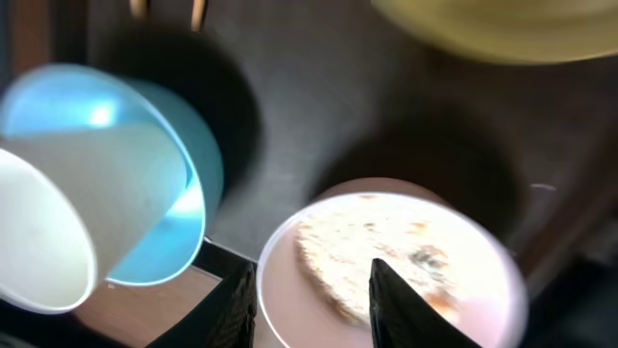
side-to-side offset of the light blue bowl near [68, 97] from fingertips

4.8 inches left

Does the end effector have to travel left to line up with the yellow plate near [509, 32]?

No

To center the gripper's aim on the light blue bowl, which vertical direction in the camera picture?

Up

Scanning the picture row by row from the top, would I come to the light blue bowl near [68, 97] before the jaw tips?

Yes

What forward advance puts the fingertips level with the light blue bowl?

3.4 inches

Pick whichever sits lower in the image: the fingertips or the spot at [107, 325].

The spot at [107, 325]

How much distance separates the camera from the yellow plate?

5.3 inches

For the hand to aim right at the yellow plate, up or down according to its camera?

Up

